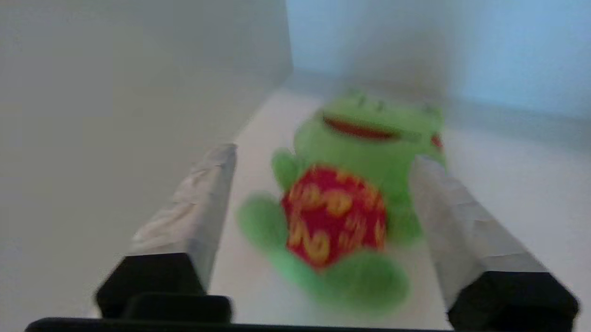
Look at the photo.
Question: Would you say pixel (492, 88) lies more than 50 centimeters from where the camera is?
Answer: no

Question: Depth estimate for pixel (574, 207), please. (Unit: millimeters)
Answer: around 232 millimeters

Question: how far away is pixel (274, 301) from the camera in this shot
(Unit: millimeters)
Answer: around 214 millimeters

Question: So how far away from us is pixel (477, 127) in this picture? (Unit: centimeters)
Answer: around 30.0 centimeters

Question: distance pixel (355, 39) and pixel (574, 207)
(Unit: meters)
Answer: around 0.248 meters

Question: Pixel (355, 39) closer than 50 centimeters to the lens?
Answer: yes

